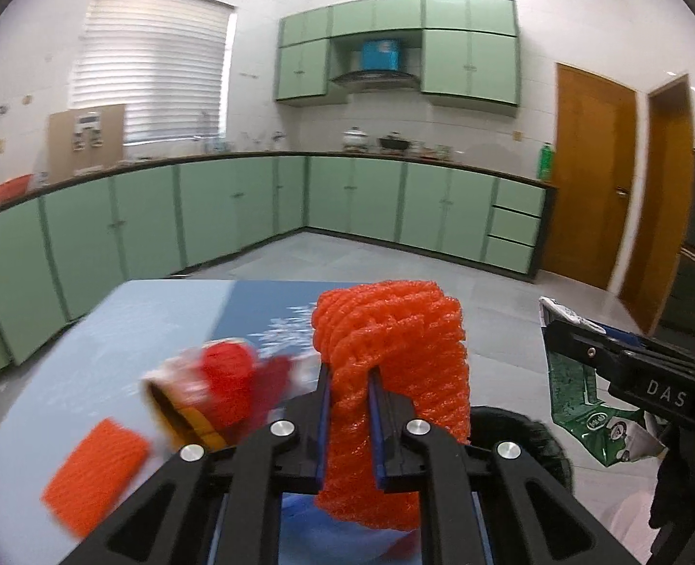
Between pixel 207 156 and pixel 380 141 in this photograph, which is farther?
pixel 380 141

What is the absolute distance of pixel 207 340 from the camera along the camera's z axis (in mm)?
377

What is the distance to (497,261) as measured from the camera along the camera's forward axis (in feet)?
6.759

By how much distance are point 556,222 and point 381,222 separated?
5.343 feet

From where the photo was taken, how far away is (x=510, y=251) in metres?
1.983

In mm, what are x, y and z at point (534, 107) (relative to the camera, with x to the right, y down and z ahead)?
(1632, -1566, 1886)

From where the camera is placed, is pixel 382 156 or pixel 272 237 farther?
pixel 272 237

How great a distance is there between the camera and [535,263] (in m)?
1.911

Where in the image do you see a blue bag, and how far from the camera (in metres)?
[343,540], 0.150 metres

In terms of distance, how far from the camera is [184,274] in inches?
68.50

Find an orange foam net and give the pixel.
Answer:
[430, 368]

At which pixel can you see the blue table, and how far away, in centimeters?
(106, 333), 35.1 centimeters

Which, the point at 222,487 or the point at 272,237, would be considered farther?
the point at 272,237

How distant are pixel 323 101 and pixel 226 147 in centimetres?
110.6

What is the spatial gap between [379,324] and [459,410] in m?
0.052

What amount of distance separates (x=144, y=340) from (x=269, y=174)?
82.54 inches

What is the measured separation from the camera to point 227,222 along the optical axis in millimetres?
1949

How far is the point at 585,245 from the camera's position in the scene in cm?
205.8

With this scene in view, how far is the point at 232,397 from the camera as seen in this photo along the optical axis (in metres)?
0.192

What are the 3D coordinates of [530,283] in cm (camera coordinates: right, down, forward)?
(141.7, -0.7, 198.1)
